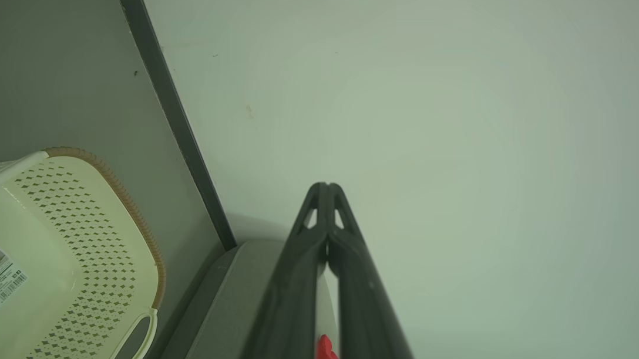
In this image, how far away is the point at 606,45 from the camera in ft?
1.132

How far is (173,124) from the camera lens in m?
0.522

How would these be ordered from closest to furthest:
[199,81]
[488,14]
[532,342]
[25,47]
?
1. [25,47]
2. [488,14]
3. [199,81]
4. [532,342]

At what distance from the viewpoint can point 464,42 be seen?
1.253 feet

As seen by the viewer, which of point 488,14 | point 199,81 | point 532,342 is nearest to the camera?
point 488,14

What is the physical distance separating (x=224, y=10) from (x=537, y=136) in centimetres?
51.5

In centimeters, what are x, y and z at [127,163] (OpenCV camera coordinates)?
(-28.9, -2.4, 42.3)

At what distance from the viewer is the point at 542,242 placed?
49.2cm

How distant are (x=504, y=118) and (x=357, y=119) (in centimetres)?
21.8

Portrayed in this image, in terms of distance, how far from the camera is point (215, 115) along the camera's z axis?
1.696 feet

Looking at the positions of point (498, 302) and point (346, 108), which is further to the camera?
point (498, 302)

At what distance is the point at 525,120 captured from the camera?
0.409 m

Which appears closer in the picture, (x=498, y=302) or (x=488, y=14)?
(x=488, y=14)

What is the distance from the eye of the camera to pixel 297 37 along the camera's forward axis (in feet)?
1.400

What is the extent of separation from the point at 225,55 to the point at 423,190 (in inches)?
15.93

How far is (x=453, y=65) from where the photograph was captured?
0.398 m

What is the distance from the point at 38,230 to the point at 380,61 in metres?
0.477

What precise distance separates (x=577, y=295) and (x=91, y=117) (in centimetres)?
88.3

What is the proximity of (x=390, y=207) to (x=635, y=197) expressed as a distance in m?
0.388

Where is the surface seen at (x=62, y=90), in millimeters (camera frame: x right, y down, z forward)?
(-313, -110, 335)

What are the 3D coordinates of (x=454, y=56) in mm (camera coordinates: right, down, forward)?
(191, -173, 393)

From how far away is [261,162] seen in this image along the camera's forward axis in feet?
1.775

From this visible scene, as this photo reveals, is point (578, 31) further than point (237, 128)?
No
